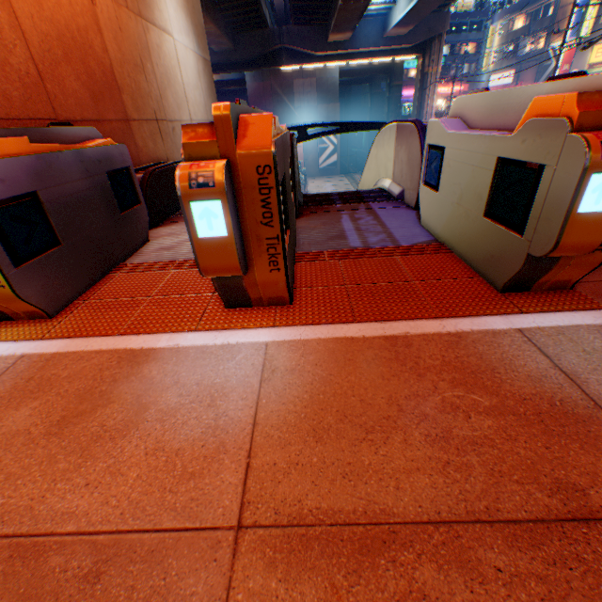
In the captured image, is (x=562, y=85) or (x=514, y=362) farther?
(x=562, y=85)

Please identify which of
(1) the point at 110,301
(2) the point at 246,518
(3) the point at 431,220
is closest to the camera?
(2) the point at 246,518

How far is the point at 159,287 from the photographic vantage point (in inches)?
101

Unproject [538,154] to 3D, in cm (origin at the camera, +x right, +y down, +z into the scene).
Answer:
(132, -81, 168)

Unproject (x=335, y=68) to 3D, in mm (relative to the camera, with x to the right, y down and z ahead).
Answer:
(4431, -30043, 38844)

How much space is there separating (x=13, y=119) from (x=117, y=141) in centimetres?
160

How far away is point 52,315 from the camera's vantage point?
2.21 meters

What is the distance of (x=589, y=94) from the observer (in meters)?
1.45

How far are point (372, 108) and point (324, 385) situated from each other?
6711 centimetres

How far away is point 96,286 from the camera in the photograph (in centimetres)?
266

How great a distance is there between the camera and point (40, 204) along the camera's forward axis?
7.25 ft

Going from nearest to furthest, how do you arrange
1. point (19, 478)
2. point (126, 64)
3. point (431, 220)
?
point (19, 478), point (431, 220), point (126, 64)

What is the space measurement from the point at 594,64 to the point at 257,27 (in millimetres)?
31310

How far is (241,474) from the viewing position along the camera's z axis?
3.75ft

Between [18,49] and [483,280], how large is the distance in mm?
4586

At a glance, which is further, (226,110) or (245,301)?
(245,301)

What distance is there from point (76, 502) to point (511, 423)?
1.71 m

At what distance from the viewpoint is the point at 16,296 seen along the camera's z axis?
1987mm

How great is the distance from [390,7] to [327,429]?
35.7 metres

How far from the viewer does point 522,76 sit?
130 feet

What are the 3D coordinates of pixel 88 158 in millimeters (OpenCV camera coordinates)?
(-1891, -1271, 2684)

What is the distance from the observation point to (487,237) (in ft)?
7.21
